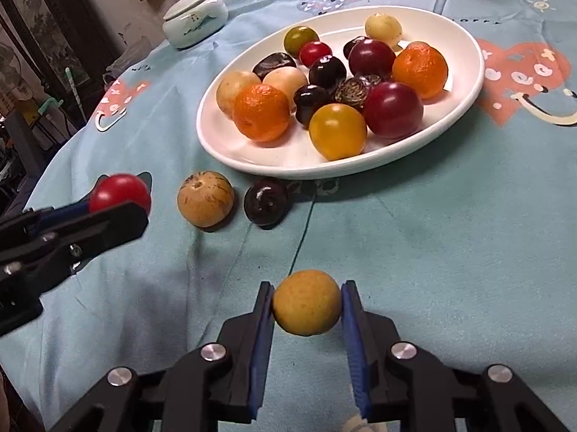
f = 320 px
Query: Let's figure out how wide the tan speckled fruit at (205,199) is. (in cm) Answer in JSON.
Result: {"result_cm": 4.1}
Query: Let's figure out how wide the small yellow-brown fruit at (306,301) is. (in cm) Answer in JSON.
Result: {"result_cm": 2.4}
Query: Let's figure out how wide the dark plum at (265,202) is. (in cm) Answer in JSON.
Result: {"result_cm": 3.4}
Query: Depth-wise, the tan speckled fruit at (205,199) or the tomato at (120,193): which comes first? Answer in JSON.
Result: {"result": "tomato"}
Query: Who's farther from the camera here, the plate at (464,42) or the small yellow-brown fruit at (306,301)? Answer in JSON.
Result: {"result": "plate"}
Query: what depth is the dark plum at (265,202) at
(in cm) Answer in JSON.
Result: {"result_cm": 20.6}
